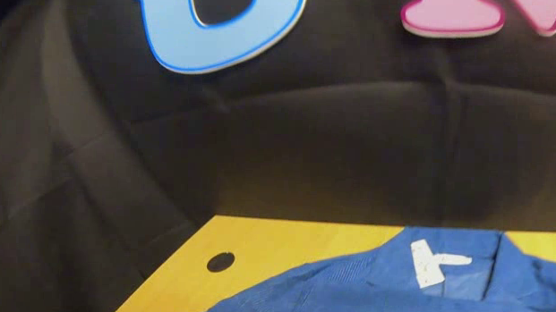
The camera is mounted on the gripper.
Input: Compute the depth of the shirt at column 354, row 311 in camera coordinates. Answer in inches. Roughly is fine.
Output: 10
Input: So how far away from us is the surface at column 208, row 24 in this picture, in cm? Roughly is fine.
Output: 37
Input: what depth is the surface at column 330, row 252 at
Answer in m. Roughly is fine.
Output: 0.41
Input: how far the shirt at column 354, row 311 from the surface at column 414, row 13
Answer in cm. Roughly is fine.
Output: 39
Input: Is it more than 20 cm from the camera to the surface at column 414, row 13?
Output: Yes.
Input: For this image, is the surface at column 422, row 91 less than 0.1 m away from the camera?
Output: No.
